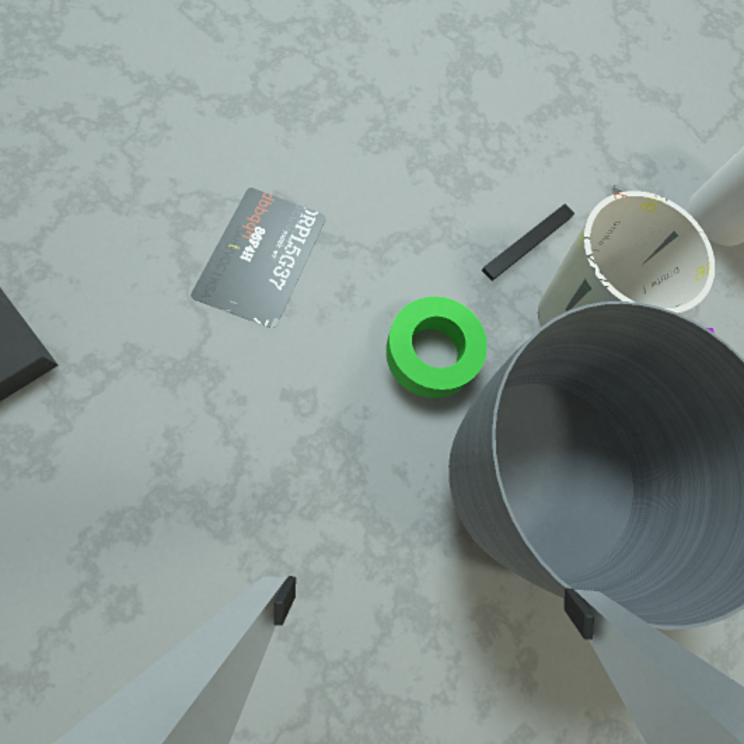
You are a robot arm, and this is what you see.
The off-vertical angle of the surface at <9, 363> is 90 degrees.
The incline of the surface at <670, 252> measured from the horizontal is 82 degrees.
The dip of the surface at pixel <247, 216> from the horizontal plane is 0 degrees.
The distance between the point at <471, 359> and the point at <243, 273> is 14.8 cm.
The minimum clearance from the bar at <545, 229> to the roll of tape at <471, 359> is 3.8 cm.
